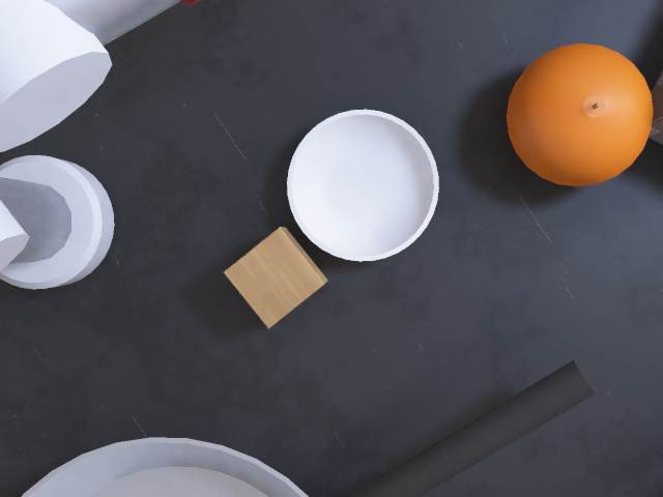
Seen from the camera, the bowl at (x=363, y=185) lies at a depth of 58.0 cm.
The block at (x=276, y=276) is at a depth of 54.5 cm.
Measured in 3D, the distance from the point at (x=45, y=180) to the point at (x=507, y=320) is 29.2 cm.
The point at (x=341, y=86) has a depth from the camera of 58.4 cm.
In camera coordinates, the point at (x=2, y=272) has a depth of 55.8 cm.
The block at (x=276, y=276) and the bowl at (x=363, y=185) sit about 8.3 cm from each other.
The distance from the camera to the point at (x=91, y=104) is 59.0 cm.
Relative to the camera, the point at (x=507, y=320) sits at a depth of 58.2 cm.
